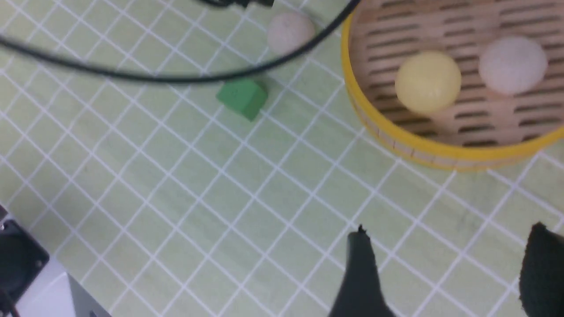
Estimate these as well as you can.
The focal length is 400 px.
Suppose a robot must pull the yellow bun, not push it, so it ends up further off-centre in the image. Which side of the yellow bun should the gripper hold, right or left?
right

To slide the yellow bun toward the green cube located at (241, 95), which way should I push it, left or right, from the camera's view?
left

